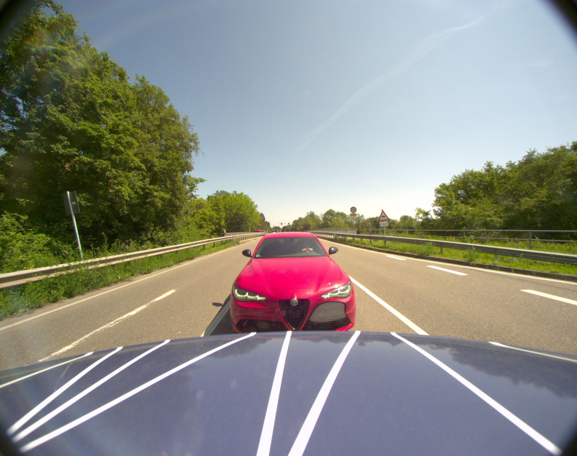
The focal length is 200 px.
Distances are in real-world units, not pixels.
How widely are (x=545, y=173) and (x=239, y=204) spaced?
206 ft

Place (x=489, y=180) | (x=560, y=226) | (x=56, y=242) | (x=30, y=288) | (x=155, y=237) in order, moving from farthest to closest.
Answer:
(x=489, y=180), (x=560, y=226), (x=155, y=237), (x=56, y=242), (x=30, y=288)

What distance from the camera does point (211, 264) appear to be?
32.7ft

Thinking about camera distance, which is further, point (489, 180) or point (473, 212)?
point (489, 180)

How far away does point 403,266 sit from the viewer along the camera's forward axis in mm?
8313

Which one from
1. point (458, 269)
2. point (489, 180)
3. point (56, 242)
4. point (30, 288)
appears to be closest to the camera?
point (30, 288)

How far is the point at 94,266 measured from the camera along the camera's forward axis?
5.40 meters

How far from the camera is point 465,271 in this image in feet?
23.3

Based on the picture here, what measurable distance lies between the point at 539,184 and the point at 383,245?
56.5 ft

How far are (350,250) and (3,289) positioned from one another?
1473 centimetres

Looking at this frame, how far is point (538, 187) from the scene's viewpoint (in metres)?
17.2

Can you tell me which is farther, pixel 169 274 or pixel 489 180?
pixel 489 180

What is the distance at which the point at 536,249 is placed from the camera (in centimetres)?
1164

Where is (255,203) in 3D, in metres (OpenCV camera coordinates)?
(-12.94, -10.09, 76.24)

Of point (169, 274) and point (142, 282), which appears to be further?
point (169, 274)

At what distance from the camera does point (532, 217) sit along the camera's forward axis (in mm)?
16235

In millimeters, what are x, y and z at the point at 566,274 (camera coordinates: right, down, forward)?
(7947, 1256, 5811)

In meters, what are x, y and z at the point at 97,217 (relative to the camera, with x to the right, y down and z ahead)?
(-9.02, -0.58, 9.51)

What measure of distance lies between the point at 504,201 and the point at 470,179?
307 inches

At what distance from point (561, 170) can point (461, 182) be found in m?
10.6

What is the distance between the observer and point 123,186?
7855mm

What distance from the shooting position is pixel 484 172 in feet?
84.1

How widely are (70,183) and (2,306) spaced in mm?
7472
